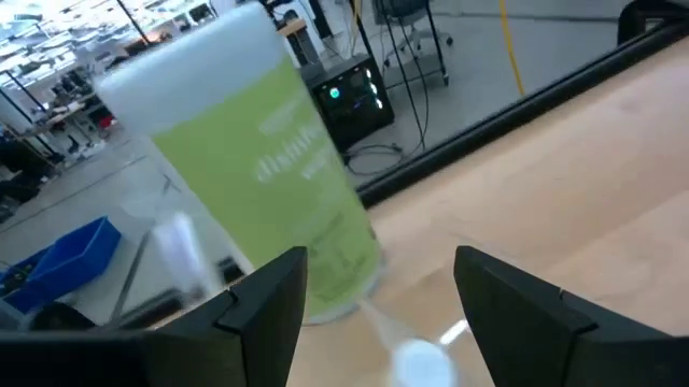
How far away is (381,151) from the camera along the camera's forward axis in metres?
2.25

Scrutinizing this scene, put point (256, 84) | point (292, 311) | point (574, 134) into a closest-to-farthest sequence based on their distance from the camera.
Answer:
1. point (292, 311)
2. point (256, 84)
3. point (574, 134)

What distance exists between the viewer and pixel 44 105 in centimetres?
436.3

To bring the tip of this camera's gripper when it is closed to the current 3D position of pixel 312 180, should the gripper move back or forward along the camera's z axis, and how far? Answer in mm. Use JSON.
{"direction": "forward", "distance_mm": 106}

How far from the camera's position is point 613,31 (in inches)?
87.31

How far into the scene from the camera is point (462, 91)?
2423mm

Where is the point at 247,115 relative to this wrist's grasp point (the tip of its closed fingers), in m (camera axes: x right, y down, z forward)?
(-0.062, -0.061, 0.070)

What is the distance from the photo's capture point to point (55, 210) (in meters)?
4.34

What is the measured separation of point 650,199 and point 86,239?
136.42 inches

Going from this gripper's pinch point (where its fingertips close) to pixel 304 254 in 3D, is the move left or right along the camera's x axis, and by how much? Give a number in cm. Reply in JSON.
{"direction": "left", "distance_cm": 2.3}

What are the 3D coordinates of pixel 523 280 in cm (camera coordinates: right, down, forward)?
(4.1, 1.9, 8.0)

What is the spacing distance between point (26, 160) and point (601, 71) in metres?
6.15

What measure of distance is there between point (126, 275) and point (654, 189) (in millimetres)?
2758

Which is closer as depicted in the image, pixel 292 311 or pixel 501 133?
pixel 292 311

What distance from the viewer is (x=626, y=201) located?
0.814 ft

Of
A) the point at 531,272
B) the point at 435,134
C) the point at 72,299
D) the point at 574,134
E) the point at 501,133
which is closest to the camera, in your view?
the point at 531,272

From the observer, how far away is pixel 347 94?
237.9 cm

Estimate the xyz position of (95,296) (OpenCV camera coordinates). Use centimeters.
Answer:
(-167.6, 66.0, 229.5)

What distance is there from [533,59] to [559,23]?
0.61 m

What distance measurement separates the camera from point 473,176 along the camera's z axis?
0.34 metres

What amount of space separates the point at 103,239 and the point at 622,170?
3.22 metres

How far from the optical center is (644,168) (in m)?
0.26

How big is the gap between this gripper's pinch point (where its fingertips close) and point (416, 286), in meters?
0.17

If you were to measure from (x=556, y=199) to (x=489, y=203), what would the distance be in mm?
50

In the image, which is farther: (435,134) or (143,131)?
(435,134)

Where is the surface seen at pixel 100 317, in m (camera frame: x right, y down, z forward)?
(-1.480, 0.725, 2.071)
